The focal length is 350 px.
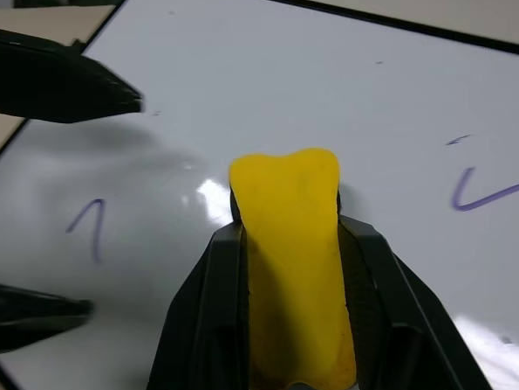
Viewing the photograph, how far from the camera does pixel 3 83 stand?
0.115 m

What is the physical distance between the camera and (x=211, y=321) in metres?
0.064

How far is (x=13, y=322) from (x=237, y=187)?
2.90 inches

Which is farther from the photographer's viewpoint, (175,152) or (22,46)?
(175,152)

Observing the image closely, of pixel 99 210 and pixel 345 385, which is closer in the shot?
pixel 345 385

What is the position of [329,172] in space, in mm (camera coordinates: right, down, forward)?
(22, -7, 110)

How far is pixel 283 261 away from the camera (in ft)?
0.304

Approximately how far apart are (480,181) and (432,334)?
0.087 m

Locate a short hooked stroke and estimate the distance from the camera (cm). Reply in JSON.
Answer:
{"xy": [99, 222], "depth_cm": 14.9}

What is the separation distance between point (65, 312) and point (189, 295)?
0.061 metres

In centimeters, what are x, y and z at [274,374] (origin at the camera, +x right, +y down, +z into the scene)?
(0.4, 4.5, 8.6)

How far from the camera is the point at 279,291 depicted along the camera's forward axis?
0.091 meters

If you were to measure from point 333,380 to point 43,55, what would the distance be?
130 millimetres

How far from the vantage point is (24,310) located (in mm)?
97

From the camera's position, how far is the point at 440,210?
0.124 meters

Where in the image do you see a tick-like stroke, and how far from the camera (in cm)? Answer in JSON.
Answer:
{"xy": [494, 196], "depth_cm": 12.3}

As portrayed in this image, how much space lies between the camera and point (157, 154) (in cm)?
15.8

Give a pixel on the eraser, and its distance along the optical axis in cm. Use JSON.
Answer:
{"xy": [295, 252], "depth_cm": 9.4}

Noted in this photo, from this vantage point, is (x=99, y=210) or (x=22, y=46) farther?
(x=99, y=210)

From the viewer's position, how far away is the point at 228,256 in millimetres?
77
